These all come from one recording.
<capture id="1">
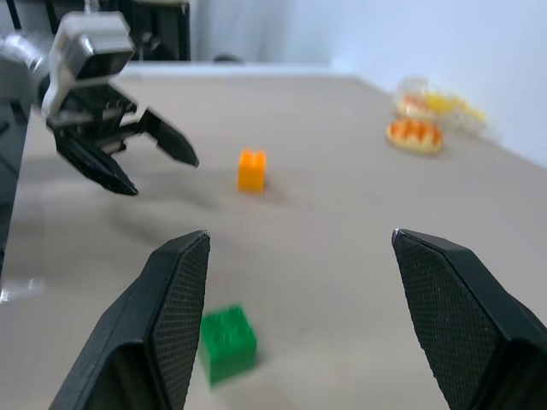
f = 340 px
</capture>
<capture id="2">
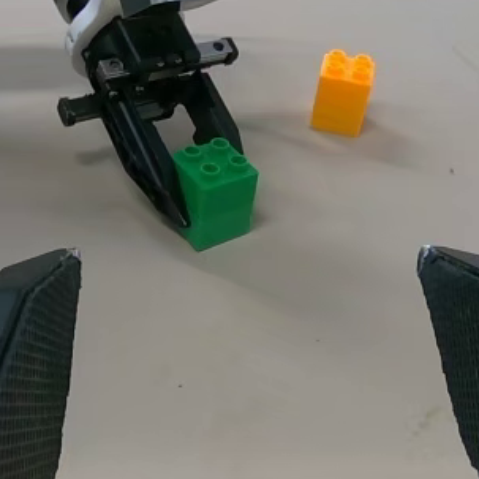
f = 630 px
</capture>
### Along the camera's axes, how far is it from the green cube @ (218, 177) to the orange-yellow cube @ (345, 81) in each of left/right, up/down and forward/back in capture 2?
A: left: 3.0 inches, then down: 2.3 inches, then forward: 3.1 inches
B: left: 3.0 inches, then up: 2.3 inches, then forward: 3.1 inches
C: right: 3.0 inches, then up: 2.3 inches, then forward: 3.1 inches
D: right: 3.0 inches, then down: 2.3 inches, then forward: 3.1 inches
C

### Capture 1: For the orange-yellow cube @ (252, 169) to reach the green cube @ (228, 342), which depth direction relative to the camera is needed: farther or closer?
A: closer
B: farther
A

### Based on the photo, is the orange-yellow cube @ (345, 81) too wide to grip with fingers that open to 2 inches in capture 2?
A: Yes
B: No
B

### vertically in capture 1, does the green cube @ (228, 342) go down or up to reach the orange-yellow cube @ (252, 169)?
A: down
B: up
B

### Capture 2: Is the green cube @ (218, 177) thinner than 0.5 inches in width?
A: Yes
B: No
B

